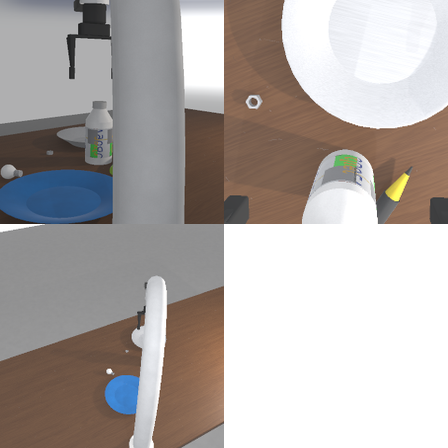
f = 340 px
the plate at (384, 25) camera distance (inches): 12.4
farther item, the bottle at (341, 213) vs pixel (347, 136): pixel (347, 136)
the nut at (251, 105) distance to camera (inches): 13.4
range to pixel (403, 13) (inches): 12.2
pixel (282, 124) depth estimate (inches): 13.7
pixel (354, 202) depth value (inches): 10.0
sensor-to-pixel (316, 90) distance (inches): 12.4
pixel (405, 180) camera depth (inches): 13.2
